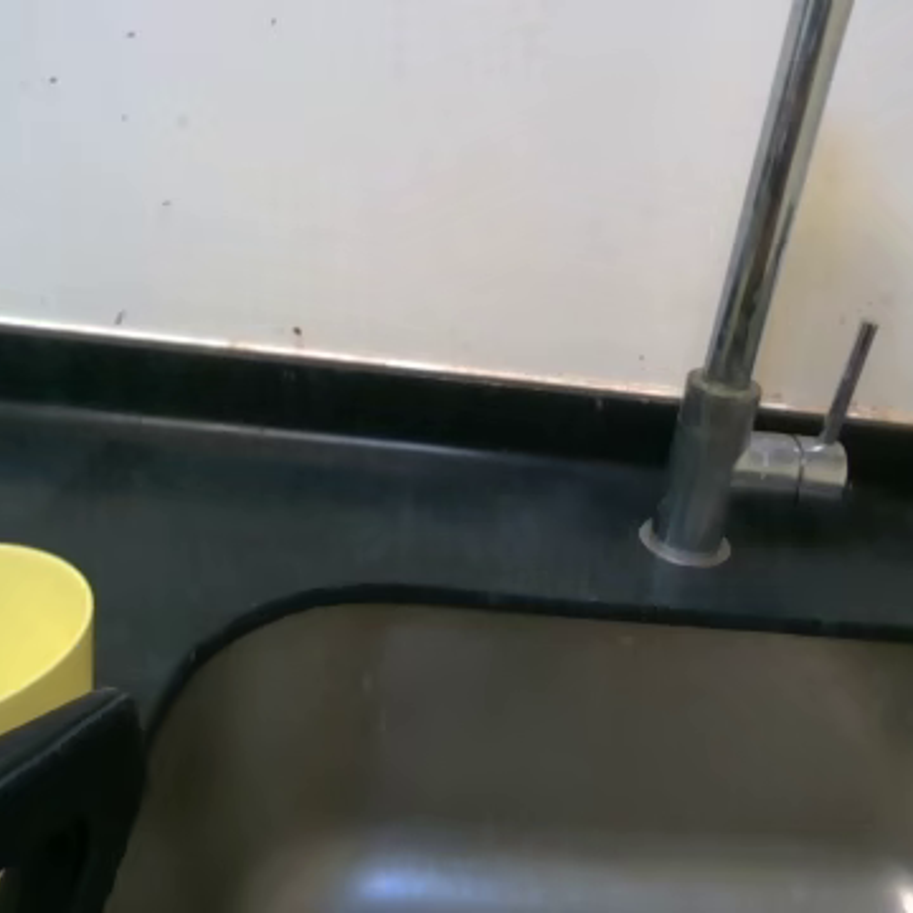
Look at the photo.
Q: How far does the arm still need to advance before the fingertips are even with the faucet?
A: Approx. 28.0 cm.
Q: Give the lateral move that would center the gripper on the faucet.
A: 8.1 cm right to line up with the faucet.
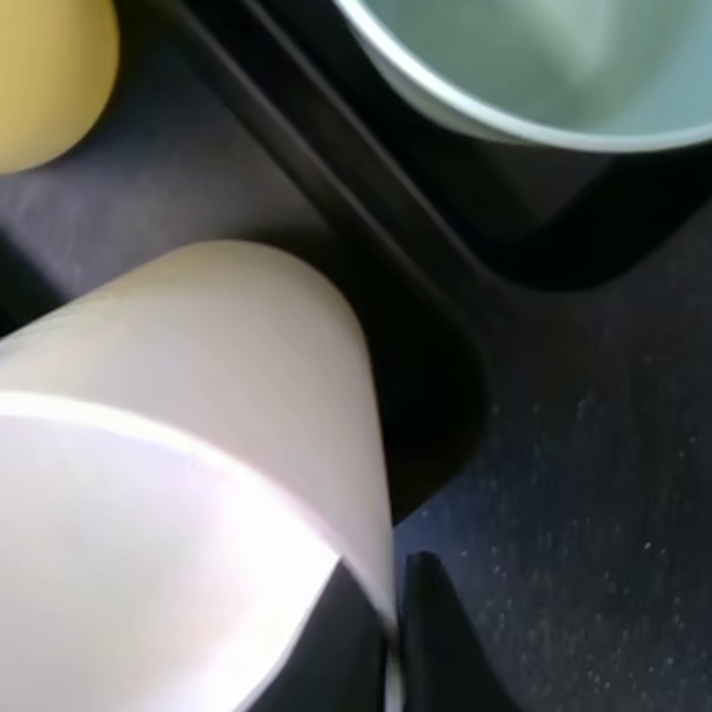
Q: How far does the arm still need to advance before the fingertips are even with the plain cream-white tapered cup near [54, 541]?
A: Approx. 0.8 cm.
Q: Give the lateral move that would center the gripper on the plain cream-white tapered cup near [54, 541].
A: 5.4 cm left to line up with the plain cream-white tapered cup near [54, 541].
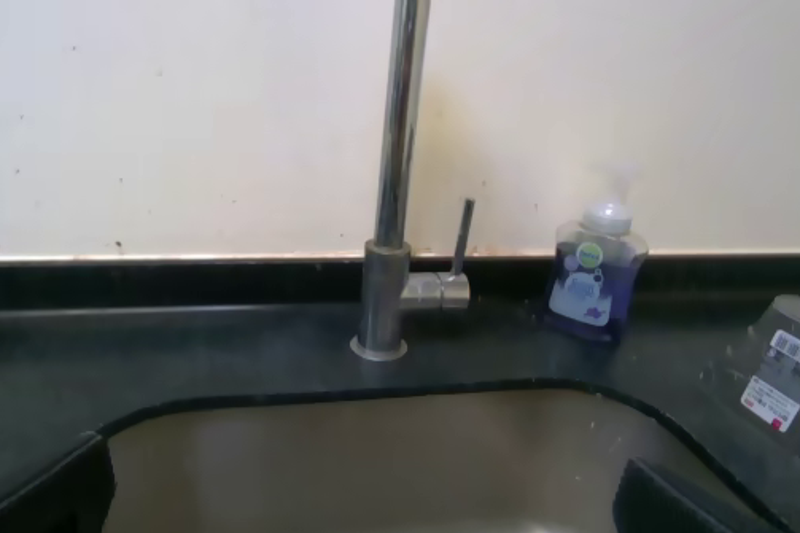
Q: How far does the arm still need to advance before the fingertips are even with the soap bottle?
A: Approx. 34.3 cm.
Q: Give the lateral move that would center the gripper on the soap bottle.
A: 19.7 cm right to line up with the soap bottle.
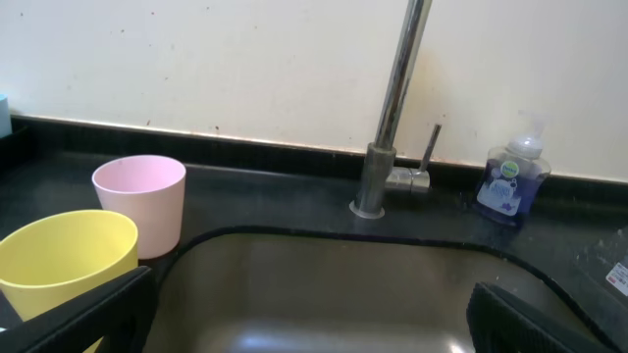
Q: How far does the arm still need to advance before the fingertips are even with the soap bottle?
A: Approx. 31.3 cm.
Q: Give the lateral move that would center the gripper on the soap bottle.
A: 26.5 cm right to line up with the soap bottle.
